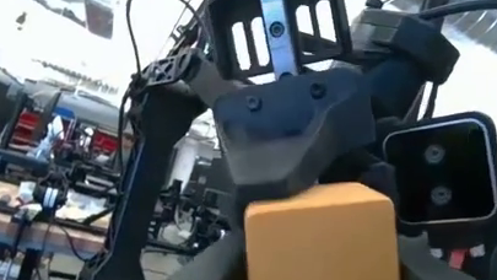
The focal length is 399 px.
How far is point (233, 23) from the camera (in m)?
0.163
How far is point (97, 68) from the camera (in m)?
4.695
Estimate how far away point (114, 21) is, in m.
4.363
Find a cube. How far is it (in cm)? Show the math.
Location: (323, 264)
Edges: (248, 275), (399, 260)
Span in pixels = √((399 − 248)² + (275 − 260)²) = 152 px
Real span ≈ 3.2 cm
Distance = focal length × real span / span in pixels = 399 × 3.2 / 152 = 8.4 cm
